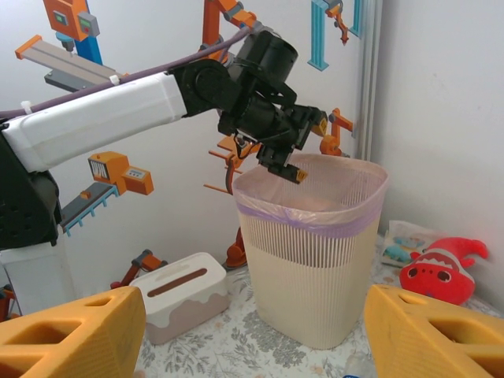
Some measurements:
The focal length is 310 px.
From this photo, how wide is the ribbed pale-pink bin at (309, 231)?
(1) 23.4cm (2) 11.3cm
1
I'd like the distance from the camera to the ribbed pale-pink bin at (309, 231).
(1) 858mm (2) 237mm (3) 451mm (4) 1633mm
3
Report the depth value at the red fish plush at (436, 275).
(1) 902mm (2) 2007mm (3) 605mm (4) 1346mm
3
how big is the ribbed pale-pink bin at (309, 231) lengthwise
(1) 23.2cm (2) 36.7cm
2
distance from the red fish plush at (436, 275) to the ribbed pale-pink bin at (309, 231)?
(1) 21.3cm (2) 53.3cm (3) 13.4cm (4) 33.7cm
4
